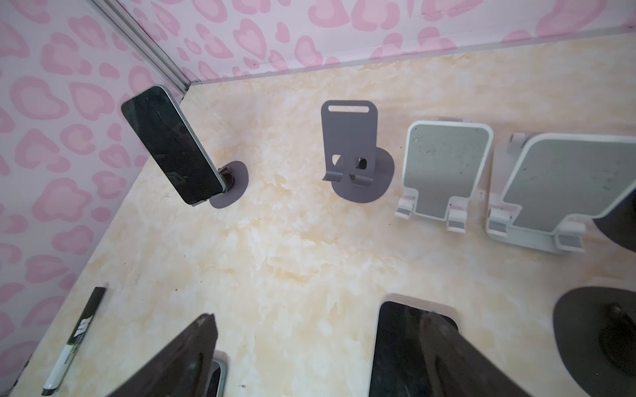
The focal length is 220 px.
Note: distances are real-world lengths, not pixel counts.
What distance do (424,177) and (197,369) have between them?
221mm

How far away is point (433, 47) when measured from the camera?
36.6cm

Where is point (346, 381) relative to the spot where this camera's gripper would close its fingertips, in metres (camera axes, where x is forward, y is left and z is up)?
(0.126, -0.030, -0.118)

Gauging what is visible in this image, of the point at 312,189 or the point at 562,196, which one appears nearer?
the point at 562,196

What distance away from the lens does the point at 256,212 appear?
0.344 meters

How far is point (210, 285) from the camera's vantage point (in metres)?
0.322

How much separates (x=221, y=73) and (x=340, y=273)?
0.558 metres

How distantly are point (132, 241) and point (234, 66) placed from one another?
0.420 m

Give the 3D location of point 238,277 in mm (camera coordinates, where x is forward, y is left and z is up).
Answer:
(310, 108, -101)

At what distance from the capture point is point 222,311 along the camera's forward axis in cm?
29.8

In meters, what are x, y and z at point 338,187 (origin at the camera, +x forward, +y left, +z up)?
(0.311, -0.031, 0.016)

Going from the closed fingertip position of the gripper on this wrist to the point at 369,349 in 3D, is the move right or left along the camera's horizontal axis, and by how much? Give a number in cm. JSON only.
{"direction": "right", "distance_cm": 5.4}

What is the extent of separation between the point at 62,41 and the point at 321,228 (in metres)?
0.619

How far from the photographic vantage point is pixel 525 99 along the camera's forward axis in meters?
0.268

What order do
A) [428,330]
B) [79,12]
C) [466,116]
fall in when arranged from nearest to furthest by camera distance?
[428,330]
[466,116]
[79,12]

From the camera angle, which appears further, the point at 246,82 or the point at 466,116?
the point at 246,82

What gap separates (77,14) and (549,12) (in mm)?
811

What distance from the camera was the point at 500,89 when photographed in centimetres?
28.4

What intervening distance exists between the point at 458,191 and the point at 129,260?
524mm

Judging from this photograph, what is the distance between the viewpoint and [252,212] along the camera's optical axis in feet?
1.138

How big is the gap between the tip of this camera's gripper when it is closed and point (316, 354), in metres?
0.178

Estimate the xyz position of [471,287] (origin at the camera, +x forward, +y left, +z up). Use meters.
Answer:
(0.216, -0.151, -0.080)

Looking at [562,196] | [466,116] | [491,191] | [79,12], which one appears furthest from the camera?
[79,12]

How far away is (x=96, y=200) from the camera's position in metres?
0.517

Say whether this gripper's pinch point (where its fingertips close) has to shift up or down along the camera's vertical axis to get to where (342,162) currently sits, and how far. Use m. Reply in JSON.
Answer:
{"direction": "up", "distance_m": 0.091}

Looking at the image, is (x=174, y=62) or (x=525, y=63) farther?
(x=174, y=62)

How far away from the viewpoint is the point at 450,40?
35.0 cm
